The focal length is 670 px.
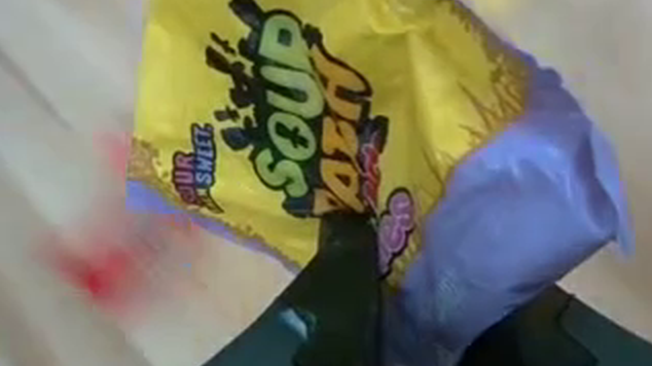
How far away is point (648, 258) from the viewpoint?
0.685 feet

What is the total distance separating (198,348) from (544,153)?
25.3 centimetres

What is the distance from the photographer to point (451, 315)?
3.12 inches

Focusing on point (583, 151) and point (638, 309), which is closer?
point (583, 151)

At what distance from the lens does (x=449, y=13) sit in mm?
88

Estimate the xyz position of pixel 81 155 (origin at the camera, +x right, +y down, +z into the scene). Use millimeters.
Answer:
(-125, -15, 349)

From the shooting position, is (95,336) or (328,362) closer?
(328,362)

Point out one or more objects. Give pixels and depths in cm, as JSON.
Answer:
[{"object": "yellow candy packet", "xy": [315, 120], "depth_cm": 10.4}]

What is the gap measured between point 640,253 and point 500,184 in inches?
6.27

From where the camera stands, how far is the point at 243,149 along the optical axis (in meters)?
0.113

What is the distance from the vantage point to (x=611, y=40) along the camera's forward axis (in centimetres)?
21.7

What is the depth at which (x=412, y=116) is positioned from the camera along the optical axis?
0.286 feet

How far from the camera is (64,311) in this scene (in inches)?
13.66

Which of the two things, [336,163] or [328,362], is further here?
[336,163]

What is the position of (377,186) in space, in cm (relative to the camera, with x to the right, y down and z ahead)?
(0.8, 0.0, 9.7)

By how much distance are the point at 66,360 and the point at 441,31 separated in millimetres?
314

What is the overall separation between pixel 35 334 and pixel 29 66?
0.476 feet

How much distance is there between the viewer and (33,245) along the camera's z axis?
1.191ft
